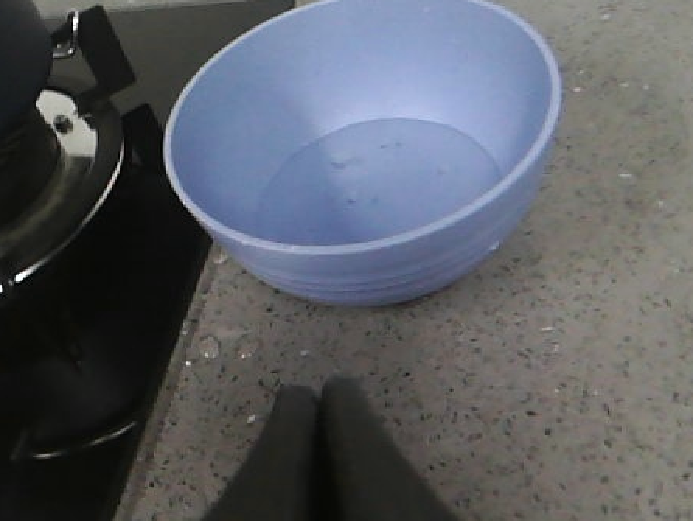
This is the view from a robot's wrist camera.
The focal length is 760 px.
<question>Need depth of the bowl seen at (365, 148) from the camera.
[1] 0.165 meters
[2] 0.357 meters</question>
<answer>[2] 0.357 meters</answer>
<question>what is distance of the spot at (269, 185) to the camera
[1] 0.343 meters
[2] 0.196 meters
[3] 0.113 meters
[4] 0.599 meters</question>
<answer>[1] 0.343 meters</answer>
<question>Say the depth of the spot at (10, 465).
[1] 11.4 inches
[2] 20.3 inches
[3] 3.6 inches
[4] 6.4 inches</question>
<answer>[1] 11.4 inches</answer>
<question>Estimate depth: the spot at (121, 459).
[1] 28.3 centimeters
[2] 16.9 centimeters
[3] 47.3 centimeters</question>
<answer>[1] 28.3 centimeters</answer>
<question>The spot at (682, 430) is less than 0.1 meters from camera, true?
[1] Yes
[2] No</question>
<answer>[2] No</answer>
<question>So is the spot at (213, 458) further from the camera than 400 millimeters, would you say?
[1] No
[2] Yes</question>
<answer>[1] No</answer>
